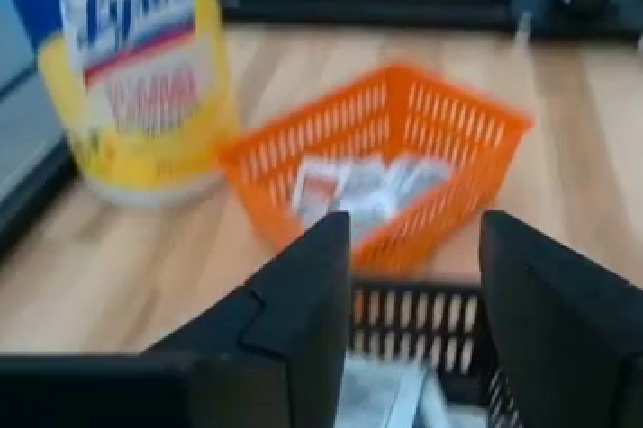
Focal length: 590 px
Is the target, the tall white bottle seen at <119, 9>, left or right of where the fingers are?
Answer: Hmm, left.
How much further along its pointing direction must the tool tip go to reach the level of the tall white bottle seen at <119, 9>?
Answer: Close to 8.2 in.
